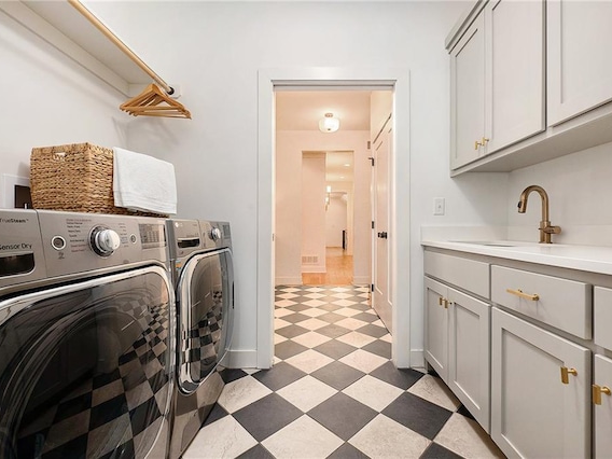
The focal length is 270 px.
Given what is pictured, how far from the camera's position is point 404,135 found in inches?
70.0

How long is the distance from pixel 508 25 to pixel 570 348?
1.40m

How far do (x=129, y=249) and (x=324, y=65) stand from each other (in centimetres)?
169

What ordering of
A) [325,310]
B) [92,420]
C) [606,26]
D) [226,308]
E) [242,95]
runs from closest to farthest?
1. [92,420]
2. [606,26]
3. [226,308]
4. [242,95]
5. [325,310]

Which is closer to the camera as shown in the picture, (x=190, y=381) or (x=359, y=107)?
(x=190, y=381)

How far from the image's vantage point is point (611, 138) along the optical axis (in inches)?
42.0

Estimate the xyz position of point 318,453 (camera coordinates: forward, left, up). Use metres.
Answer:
(1.10, -0.05, -0.91)

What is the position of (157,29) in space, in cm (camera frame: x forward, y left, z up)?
(190, 99, 135)

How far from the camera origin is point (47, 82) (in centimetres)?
136

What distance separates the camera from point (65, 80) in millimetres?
1450

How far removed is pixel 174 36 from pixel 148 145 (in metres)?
0.77

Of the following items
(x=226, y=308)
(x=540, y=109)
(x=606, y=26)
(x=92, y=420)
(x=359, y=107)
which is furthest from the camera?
(x=359, y=107)

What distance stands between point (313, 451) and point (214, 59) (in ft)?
7.52

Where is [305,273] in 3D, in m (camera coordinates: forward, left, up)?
(5.44, -0.01, -0.87)

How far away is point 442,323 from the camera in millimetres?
1458

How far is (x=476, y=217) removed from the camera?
175 cm

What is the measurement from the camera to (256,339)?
71.9 inches

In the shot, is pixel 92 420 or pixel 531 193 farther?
pixel 531 193

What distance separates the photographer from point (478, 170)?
1691mm

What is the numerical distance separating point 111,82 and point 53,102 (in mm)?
476

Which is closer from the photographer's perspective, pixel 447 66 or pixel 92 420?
pixel 92 420

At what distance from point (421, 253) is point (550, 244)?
66 cm

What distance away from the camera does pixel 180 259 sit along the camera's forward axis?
1.05m
